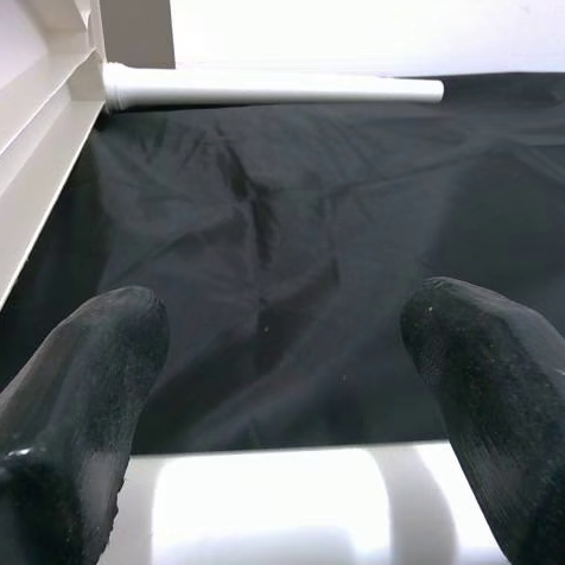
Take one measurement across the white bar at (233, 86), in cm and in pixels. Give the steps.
Actual size ≈ 35.1 cm
Endpoints: (106, 86), (442, 86)
Apparent size = 442 - 106 = 336 px
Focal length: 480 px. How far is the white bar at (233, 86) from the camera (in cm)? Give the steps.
Distance = focal length * actual size / apparent size = 480 * 35.1 / 336 = 50.1 cm
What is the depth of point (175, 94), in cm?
49.1
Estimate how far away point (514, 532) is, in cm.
6.5
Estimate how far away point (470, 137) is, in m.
0.44
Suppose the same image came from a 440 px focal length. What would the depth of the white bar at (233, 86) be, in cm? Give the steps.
Distance = focal length * actual size / apparent size = 440 * 35.1 / 336 = 46.0 cm
